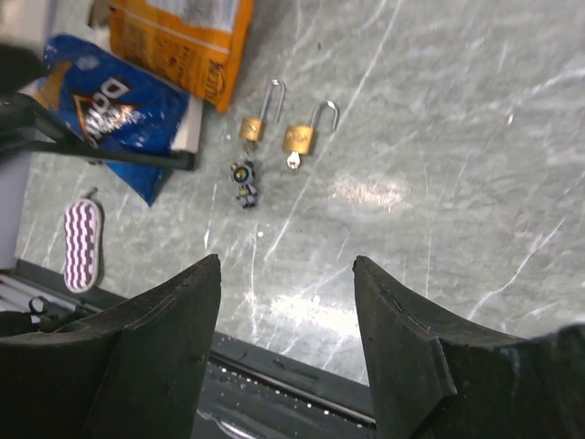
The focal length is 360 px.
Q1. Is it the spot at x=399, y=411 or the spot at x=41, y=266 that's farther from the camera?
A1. spot at x=41, y=266

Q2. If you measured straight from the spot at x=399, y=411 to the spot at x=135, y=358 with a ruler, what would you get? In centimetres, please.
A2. 5.8

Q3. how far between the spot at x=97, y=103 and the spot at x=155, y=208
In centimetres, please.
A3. 16.2

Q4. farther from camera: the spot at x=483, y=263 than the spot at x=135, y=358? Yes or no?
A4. yes

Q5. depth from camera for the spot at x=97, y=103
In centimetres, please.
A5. 48.7

